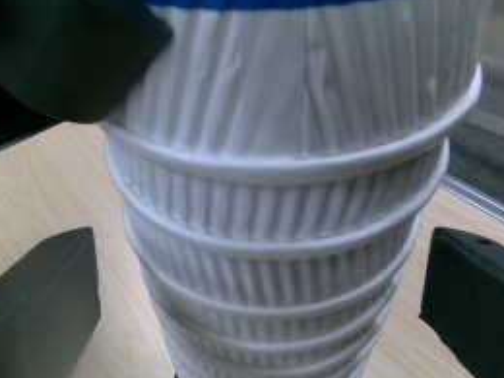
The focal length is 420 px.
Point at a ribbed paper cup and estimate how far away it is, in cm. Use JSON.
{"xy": [301, 82], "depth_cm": 5.7}
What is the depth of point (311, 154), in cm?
6.4
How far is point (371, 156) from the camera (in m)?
0.07
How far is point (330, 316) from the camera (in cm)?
9.9
